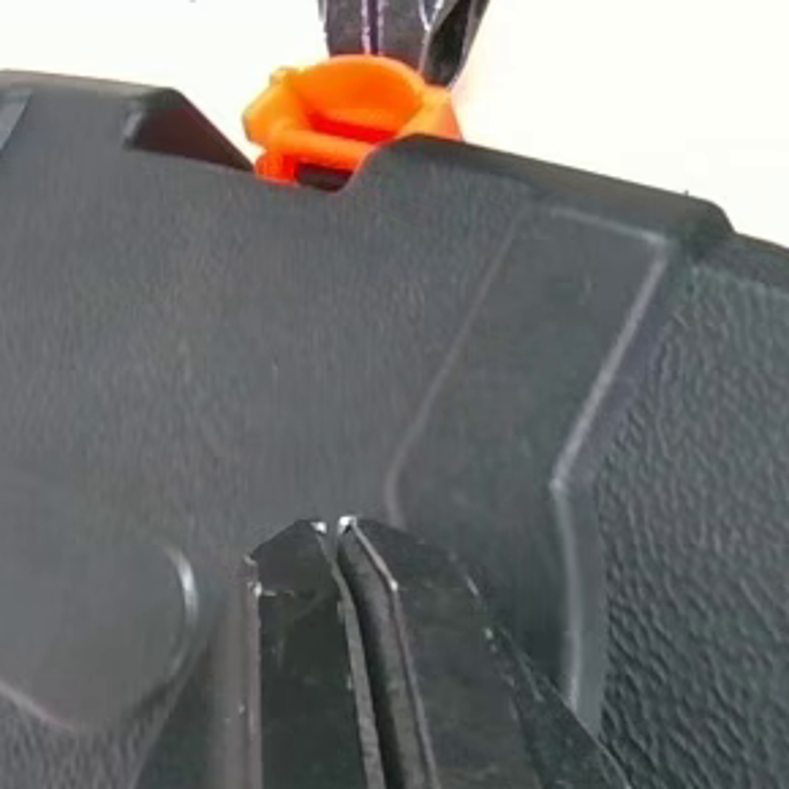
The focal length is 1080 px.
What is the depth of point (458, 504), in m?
0.106
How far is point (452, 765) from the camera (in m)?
0.064
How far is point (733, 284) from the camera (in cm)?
10.7
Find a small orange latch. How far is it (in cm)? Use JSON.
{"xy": [319, 118], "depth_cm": 14.5}
